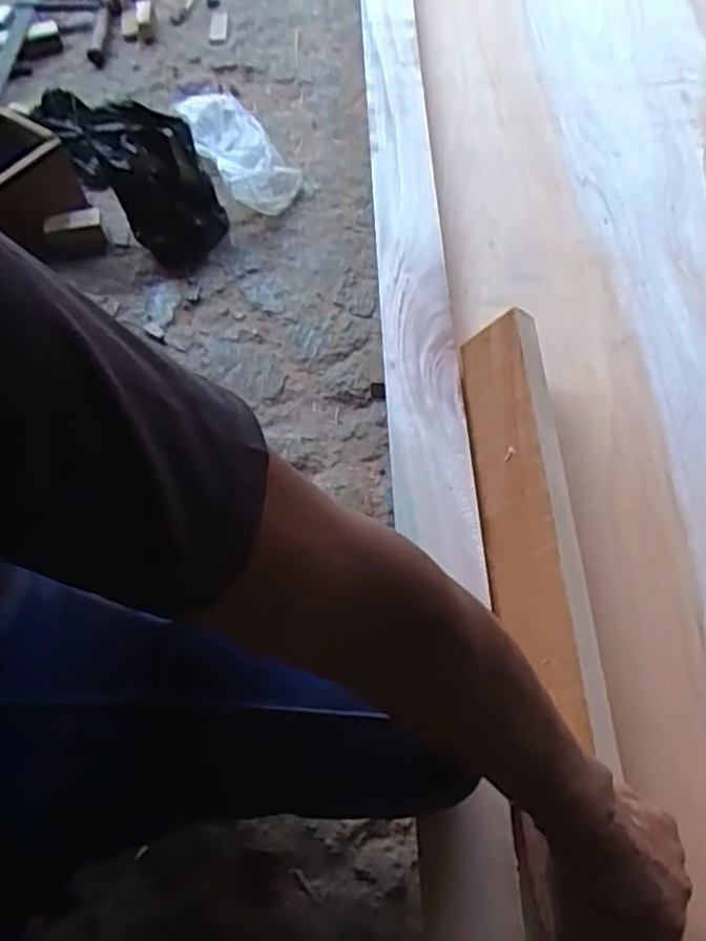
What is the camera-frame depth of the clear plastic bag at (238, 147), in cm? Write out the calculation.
Edges: (192, 95), (287, 209)
Physical size across the line of sight ≈ 21.1 cm
Size in the image = √((287 − 192)² + (209 − 95)²) = 148 px
Focal length ≈ 730 px
Depth = focal length × physical size ÷ size in the image = 730 × 21.1 ÷ 148 = 104.1 cm
